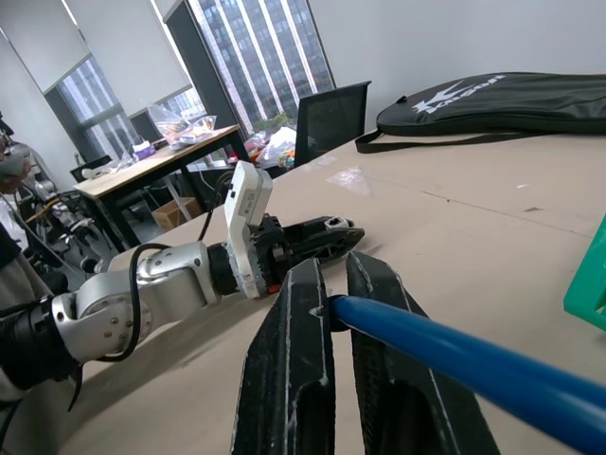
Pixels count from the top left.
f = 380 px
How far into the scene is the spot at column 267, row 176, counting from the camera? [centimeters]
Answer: Looks like 30.4 cm.
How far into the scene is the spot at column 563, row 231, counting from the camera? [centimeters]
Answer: Looks like 27.2 cm.
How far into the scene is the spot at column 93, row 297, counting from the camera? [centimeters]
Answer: Looks like 27.9 cm.
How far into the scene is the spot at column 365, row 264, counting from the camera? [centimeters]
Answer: Looks like 8.7 cm.
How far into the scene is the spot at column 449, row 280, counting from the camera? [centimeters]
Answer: Looks like 27.0 cm.
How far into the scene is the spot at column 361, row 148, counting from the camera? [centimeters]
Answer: Looks like 64.8 cm.
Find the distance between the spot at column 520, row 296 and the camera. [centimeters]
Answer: Somewhere near 23.1 cm.
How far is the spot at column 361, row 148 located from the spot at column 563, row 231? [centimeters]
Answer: 41.0 cm
